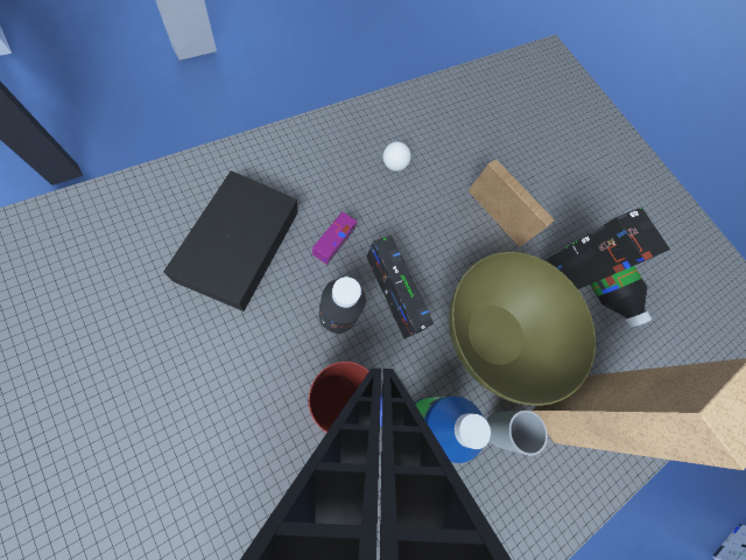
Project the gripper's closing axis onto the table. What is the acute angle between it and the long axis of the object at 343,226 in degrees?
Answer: 59°
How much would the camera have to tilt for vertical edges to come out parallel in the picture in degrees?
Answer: 68°
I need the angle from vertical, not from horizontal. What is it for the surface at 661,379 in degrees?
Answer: 0°
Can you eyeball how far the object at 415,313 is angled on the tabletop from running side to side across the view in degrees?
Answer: 66°
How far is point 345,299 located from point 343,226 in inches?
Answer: 6 inches
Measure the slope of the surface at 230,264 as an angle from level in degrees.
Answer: 0°
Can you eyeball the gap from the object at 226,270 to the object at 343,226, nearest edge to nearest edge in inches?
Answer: 2 inches
